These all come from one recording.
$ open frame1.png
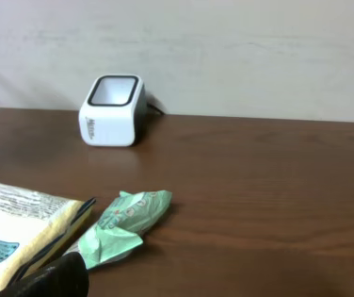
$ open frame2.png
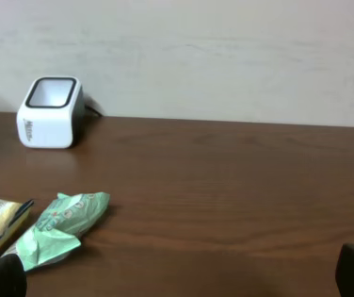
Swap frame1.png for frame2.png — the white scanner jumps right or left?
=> left
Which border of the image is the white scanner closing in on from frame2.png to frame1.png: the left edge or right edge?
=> right edge
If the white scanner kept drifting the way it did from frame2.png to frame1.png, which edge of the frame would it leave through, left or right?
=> right
